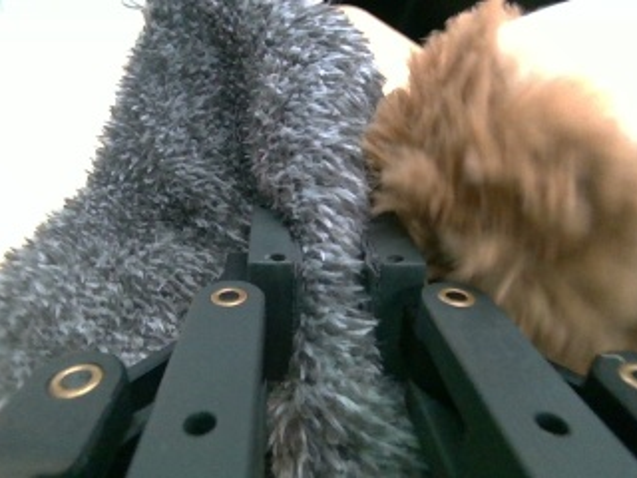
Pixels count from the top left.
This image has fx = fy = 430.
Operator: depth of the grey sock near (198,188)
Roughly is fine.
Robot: ~0.14 meters
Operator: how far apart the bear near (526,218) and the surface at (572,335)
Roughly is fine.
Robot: ~0.02 meters
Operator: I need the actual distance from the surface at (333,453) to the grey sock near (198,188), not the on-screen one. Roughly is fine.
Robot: ~0.10 meters
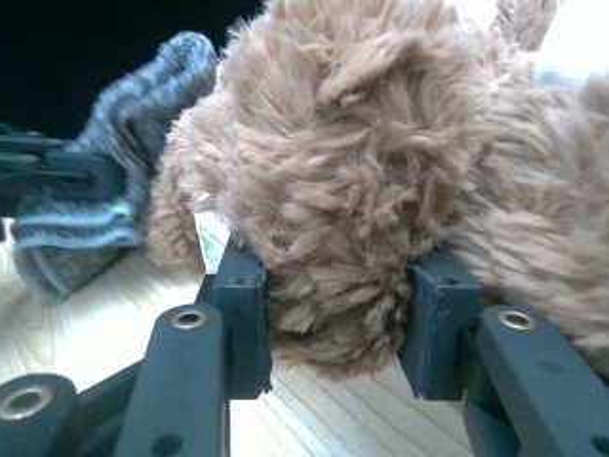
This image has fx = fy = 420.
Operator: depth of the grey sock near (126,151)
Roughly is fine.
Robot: ~0.21 meters
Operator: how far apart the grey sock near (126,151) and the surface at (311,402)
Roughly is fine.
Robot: ~0.15 meters
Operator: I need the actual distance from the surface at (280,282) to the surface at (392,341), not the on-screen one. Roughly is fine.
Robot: ~0.03 meters
